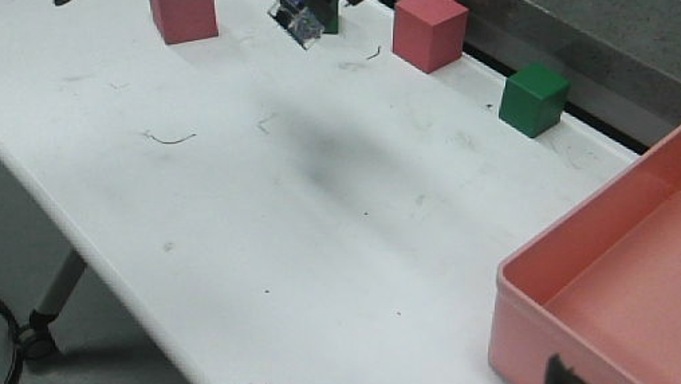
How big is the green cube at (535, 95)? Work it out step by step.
True size ≈ 6.7 cm
Edges: (516, 128), (550, 70)
Size in pixels = sqrt((550 - 516)^2 + (128 - 70)^2) = 67 px
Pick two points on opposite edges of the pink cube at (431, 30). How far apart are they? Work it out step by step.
True size ≈ 7.9 cm
Edges: (394, 24), (462, 36)
Size in pixels = sqrt((462 - 394)^2 + (36 - 24)^2) = 69 px
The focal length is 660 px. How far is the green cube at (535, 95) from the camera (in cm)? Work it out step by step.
Distance from the camera = focal length * true size / size in pixels = 660 * 6.7 / 67 = 66.0 cm
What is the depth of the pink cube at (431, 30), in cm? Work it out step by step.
Distance from the camera = focal length * true size / size in pixels = 660 * 7.9 / 69 = 75.6 cm
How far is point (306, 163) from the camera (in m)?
0.637
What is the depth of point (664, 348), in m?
0.519
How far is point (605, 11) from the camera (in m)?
0.685
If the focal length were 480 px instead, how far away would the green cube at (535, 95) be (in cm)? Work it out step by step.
Distance from the camera = focal length * true size / size in pixels = 480 * 6.7 / 67 = 48.0 cm
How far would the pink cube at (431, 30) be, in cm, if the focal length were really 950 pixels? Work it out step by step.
Distance from the camera = focal length * true size / size in pixels = 950 * 7.9 / 69 = 108.8 cm
